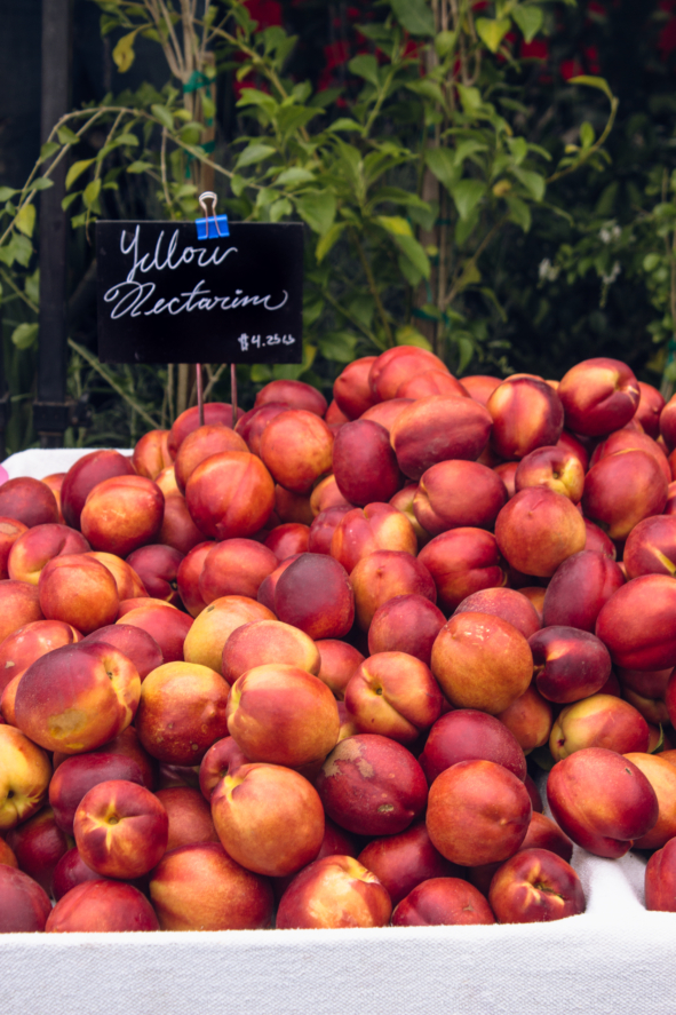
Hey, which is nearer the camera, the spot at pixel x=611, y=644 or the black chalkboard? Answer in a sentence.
That would be the spot at pixel x=611, y=644.
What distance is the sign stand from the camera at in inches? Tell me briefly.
Somewhere near 41.2 inches.
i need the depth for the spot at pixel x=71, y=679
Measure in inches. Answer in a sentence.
It's roughly 29.2 inches from the lens.
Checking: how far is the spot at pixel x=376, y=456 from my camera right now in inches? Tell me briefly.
36.3 inches from the camera.
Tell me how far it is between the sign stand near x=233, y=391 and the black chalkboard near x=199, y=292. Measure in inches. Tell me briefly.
3.5 inches
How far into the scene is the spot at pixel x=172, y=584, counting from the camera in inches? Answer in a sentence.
Its depth is about 37.6 inches.
